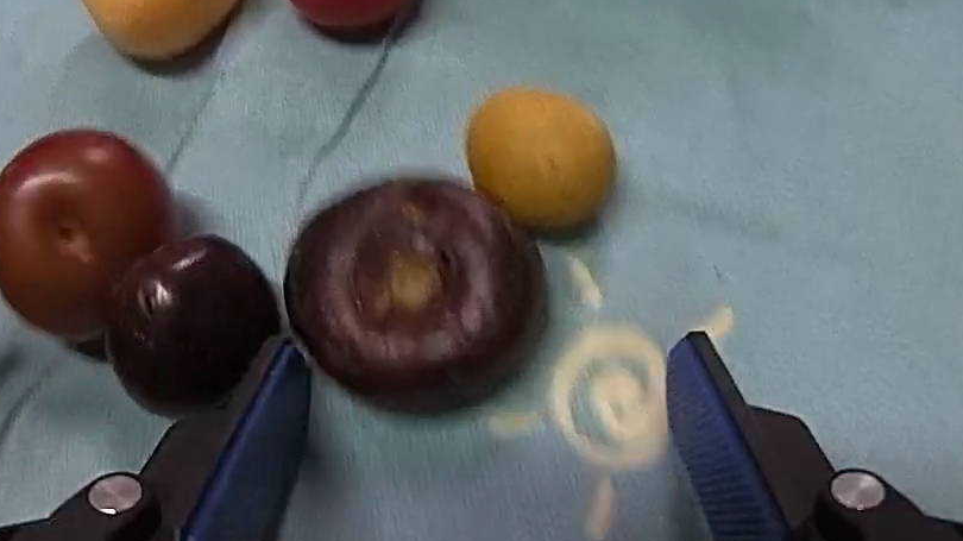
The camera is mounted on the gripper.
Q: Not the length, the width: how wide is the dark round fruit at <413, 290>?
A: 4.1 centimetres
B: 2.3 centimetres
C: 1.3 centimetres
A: A
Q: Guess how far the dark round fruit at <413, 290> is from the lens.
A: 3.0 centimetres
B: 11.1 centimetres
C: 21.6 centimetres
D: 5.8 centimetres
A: B
